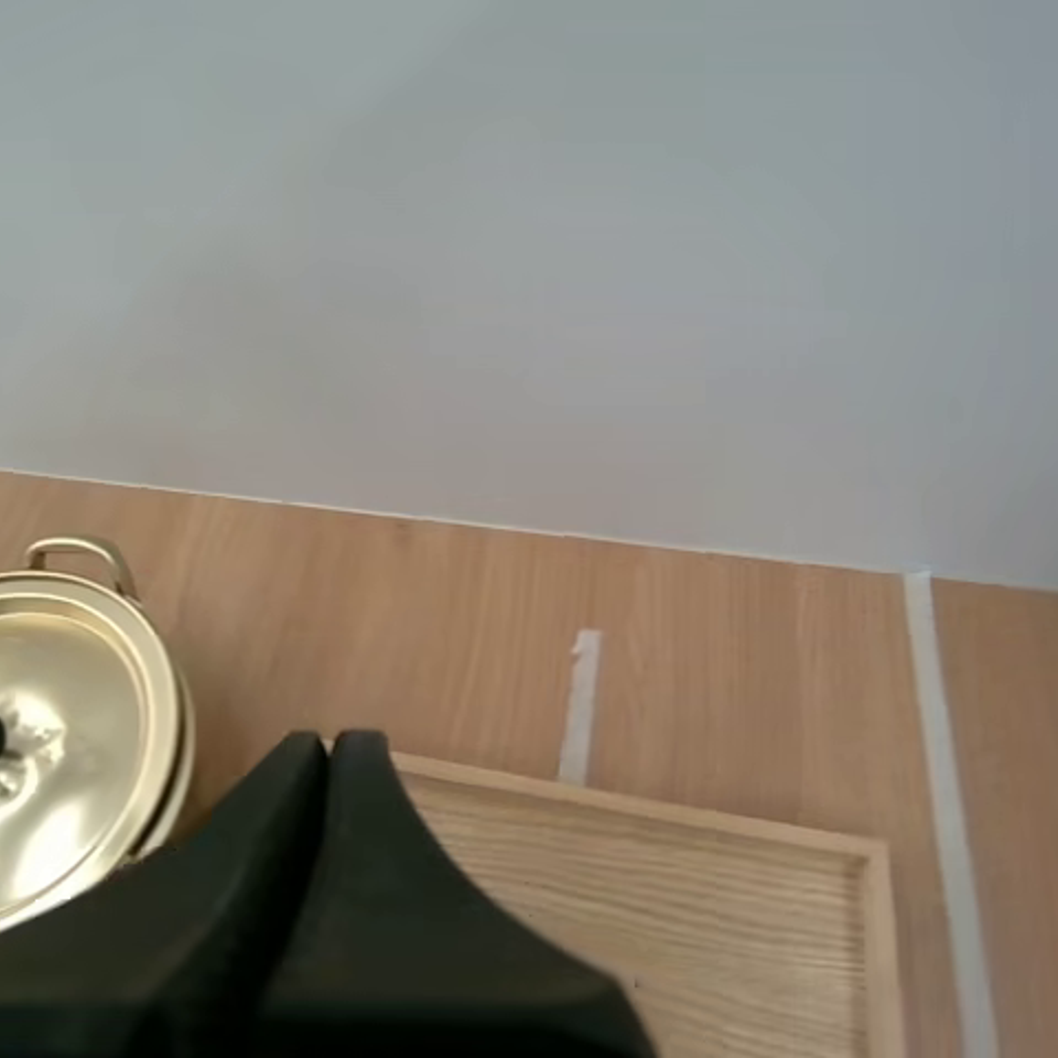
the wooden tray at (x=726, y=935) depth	346 mm
